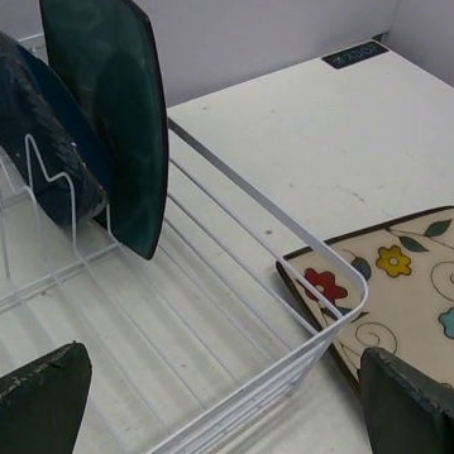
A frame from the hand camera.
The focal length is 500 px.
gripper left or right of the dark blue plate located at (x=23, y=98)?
right
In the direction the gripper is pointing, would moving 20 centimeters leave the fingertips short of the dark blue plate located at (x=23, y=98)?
yes
